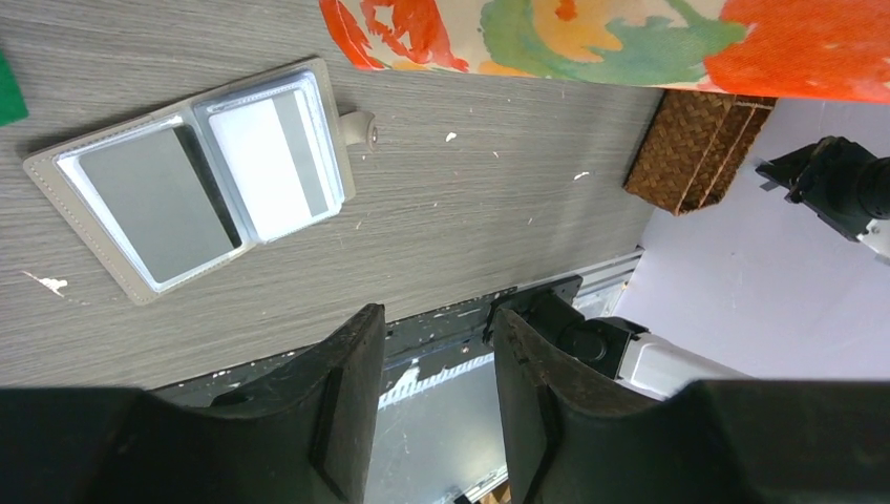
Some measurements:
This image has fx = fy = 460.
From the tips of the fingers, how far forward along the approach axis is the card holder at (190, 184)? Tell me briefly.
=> Around 11.1 cm forward.
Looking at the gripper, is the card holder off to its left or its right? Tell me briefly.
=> The card holder? left.
